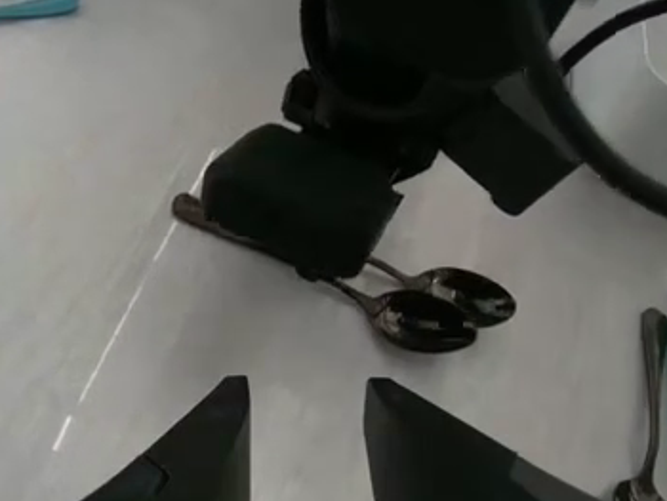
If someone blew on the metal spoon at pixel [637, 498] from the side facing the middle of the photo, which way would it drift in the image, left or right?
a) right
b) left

a)

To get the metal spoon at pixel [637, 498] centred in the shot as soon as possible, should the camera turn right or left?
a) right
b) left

a)

